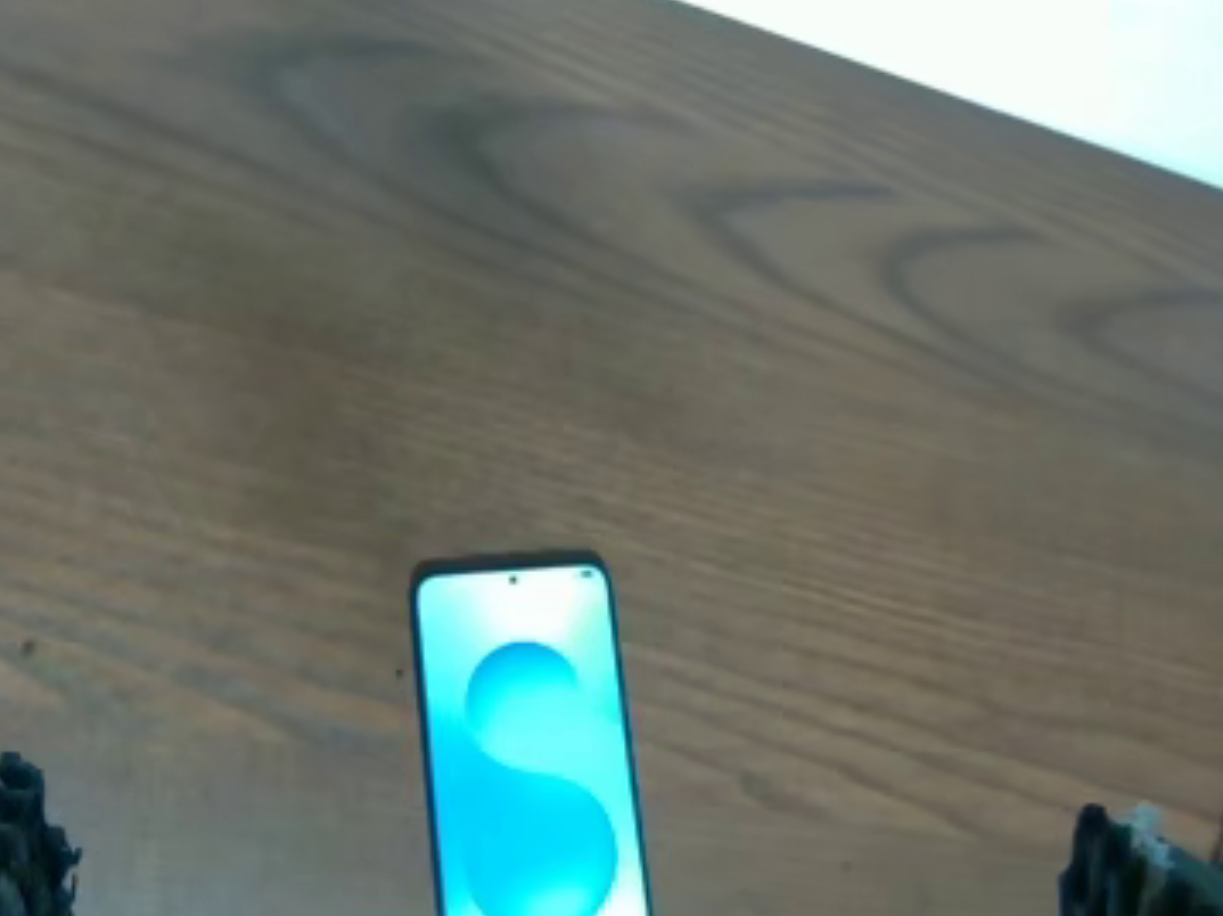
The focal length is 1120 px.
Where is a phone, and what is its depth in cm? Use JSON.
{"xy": [544, 904], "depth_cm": 38.3}
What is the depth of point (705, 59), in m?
0.507
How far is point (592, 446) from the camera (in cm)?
44.1
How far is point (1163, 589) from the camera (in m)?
0.511
